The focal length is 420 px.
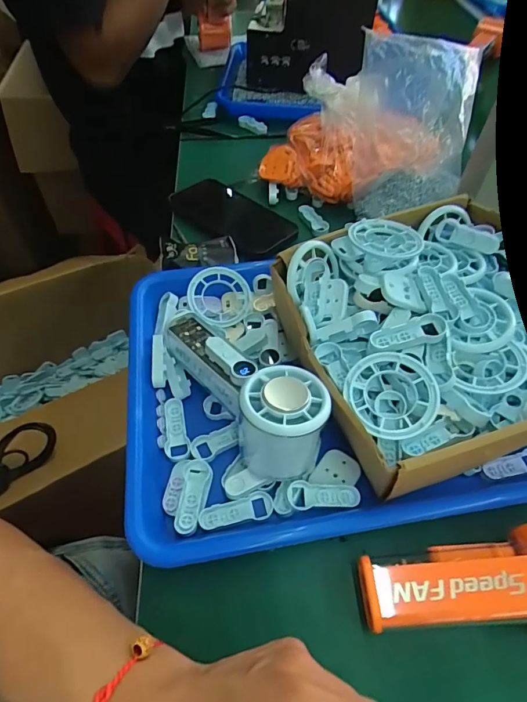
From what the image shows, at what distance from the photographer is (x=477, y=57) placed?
353mm

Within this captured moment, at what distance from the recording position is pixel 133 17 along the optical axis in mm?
579

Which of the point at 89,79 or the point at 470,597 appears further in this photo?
the point at 89,79

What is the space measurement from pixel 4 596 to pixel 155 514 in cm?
9.1

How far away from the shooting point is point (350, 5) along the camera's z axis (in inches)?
20.60

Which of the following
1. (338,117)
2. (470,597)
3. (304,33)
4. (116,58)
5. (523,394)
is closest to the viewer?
(470,597)

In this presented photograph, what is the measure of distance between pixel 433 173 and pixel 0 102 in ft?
3.49

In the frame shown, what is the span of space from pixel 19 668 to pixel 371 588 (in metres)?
0.19

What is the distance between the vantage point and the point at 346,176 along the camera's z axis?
454 mm

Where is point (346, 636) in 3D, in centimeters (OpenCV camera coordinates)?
(5.0, 17.4, 25.5)

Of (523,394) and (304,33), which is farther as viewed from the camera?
(304,33)

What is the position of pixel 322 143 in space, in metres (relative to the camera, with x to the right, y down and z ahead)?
(0.066, -0.232, 0.467)

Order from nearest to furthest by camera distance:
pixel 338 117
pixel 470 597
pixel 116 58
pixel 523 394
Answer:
pixel 470 597 → pixel 523 394 → pixel 338 117 → pixel 116 58

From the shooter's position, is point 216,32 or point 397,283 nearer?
point 397,283

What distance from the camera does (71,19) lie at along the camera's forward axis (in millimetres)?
825

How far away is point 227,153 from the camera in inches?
23.38

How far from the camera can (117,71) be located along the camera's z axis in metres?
0.69

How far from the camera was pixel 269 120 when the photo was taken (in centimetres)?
57.7

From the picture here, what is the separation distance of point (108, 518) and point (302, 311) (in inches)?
17.02

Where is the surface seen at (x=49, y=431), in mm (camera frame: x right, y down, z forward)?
(-254, 95, 497)

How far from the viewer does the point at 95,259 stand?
2.498ft

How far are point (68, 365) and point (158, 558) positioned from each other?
66.1 centimetres

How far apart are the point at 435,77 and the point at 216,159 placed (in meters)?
0.34
